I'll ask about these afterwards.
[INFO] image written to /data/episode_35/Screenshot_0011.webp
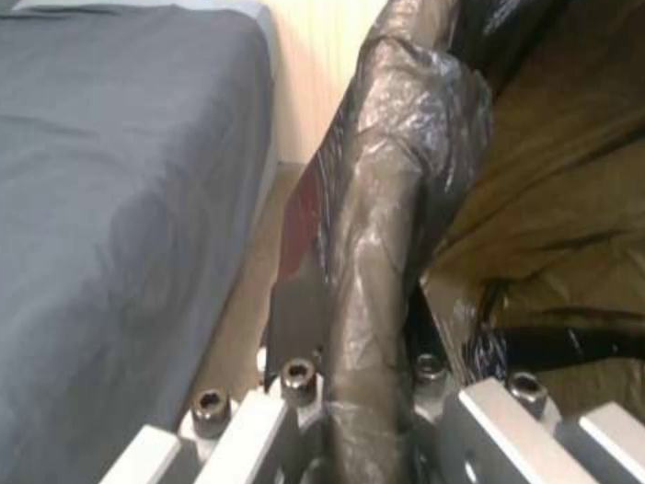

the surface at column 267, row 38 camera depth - 80 cm.
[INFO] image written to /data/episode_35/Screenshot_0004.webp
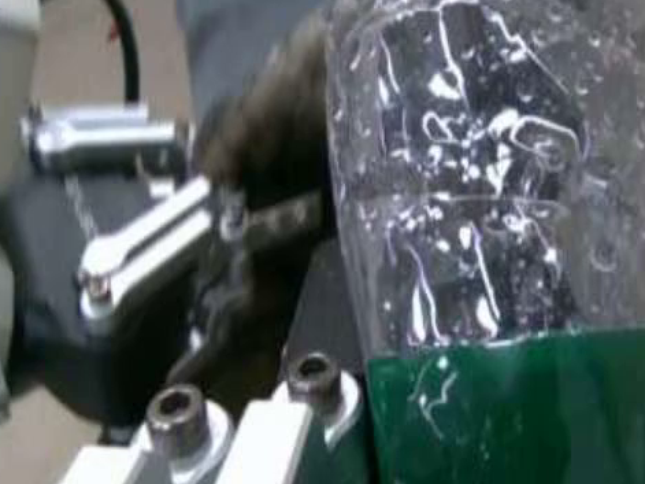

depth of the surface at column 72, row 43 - 174 cm.
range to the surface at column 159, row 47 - 156 cm.
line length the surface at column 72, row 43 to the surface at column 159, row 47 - 30 cm.
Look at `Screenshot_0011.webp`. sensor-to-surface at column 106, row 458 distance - 40 cm.
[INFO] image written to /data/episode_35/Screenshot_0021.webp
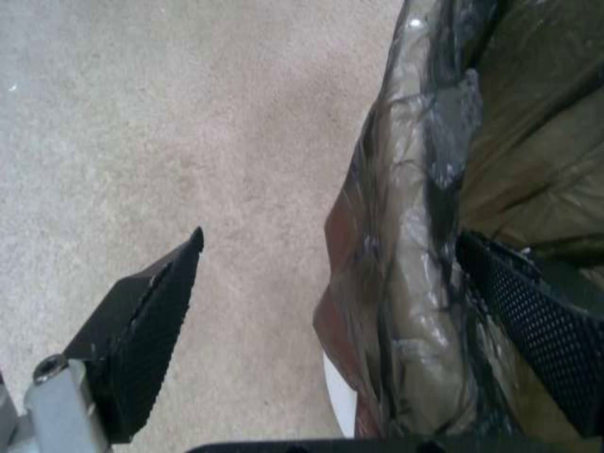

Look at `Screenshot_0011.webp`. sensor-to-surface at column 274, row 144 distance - 92 cm.
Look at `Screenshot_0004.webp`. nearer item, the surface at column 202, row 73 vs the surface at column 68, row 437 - The surface at column 202, row 73.
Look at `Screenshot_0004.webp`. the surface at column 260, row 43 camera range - 72 cm.
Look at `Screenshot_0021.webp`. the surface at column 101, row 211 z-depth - 28 cm.
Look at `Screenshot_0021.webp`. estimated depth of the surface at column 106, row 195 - 29 cm.
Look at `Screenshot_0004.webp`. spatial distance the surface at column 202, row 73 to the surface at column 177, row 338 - 49 cm.
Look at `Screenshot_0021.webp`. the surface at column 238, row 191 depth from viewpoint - 30 cm.
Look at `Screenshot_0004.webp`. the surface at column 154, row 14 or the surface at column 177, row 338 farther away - The surface at column 154, row 14.
